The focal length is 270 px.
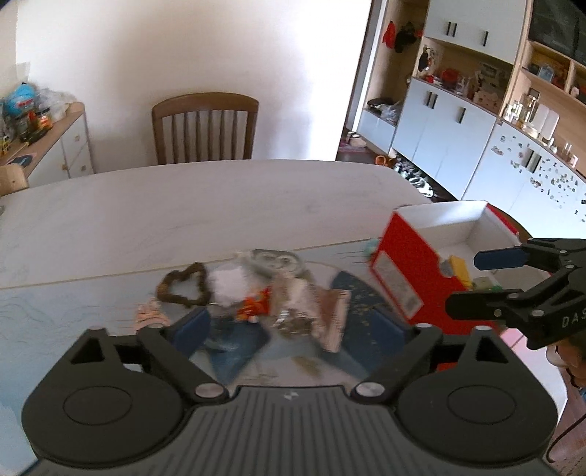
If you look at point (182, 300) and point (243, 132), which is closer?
point (182, 300)

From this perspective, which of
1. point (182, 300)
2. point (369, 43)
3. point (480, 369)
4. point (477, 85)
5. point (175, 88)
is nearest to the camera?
point (480, 369)

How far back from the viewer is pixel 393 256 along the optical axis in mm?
362

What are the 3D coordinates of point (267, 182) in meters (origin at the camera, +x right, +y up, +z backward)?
(-0.048, 0.126, -0.553)

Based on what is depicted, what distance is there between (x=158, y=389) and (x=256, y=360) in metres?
0.24

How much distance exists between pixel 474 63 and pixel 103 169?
300.4cm

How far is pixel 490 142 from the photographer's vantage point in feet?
5.18

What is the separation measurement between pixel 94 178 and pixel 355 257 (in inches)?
22.25

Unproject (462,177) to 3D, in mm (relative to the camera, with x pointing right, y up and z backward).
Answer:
(1423, 554, -1909)

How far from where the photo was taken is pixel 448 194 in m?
2.15

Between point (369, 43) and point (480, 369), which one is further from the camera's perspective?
point (369, 43)

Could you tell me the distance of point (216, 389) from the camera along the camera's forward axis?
0.196 feet

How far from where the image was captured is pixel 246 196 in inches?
19.92

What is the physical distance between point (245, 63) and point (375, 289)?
3.619ft

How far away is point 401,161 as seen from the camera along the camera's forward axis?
2.56 m

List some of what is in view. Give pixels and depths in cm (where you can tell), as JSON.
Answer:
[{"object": "white bag", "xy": [229, 286], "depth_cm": 31.8}, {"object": "yellow block", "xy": [457, 267], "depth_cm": 39.5}, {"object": "wooden chair", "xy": [205, 128], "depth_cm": 109.7}, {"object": "brown-and-white packet", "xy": [311, 308], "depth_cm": 29.7}, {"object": "white table", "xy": [205, 205], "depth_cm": 46.5}, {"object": "heart-shaped brown ring", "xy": [185, 286]}]

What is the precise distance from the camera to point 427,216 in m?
0.39

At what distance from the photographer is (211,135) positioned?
1123 mm
